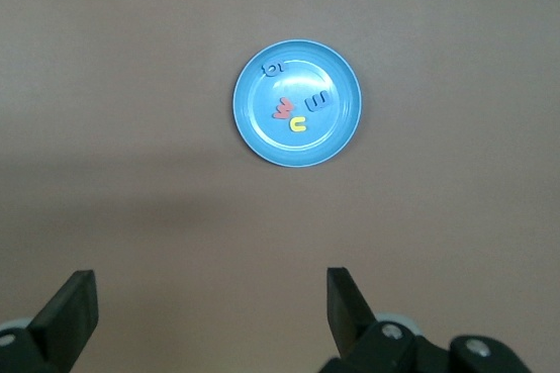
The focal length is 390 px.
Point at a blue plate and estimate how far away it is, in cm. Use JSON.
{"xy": [298, 97], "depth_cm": 62.4}
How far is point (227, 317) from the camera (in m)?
0.67
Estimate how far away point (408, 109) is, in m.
0.62
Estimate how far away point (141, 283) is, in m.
0.67
